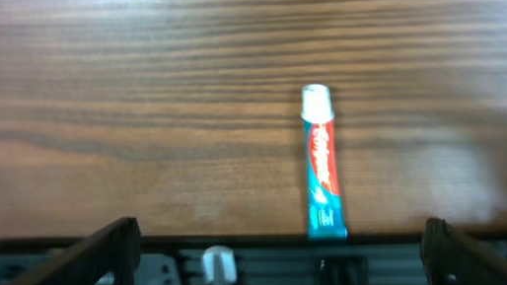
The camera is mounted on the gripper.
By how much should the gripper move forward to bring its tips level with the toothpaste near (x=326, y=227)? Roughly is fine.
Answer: 0.14 meters along the approach axis.
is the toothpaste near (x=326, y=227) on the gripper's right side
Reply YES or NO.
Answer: YES.
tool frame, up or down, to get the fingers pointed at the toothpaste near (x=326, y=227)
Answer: You'd move down.
